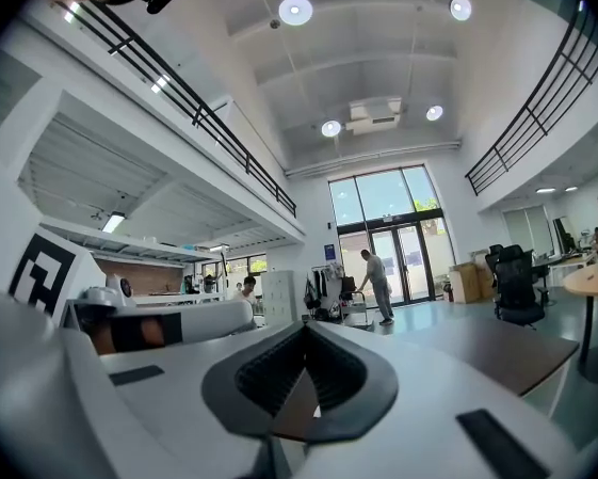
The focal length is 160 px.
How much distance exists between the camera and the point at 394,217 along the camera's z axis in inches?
186.09

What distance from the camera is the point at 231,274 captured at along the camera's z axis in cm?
607.5

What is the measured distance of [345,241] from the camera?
5078mm

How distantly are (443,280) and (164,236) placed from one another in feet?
26.84

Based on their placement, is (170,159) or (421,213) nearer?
(170,159)

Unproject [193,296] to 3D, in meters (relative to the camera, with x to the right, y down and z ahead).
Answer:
(-1.047, 0.554, 1.391)

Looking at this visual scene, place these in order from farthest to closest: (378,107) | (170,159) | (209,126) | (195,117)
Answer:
(378,107)
(209,126)
(195,117)
(170,159)

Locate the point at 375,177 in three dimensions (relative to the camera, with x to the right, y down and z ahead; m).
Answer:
(2.762, -2.254, 5.269)

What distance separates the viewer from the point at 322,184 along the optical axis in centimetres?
553.5

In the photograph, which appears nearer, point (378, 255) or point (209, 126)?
point (209, 126)

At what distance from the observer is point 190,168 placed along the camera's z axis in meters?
1.53

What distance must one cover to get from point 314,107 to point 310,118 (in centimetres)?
41.5

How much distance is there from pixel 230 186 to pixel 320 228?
11.386 ft

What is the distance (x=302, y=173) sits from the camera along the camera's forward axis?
541.2cm

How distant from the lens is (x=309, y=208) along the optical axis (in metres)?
5.43

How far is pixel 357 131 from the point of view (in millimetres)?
4274

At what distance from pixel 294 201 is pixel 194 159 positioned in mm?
4228
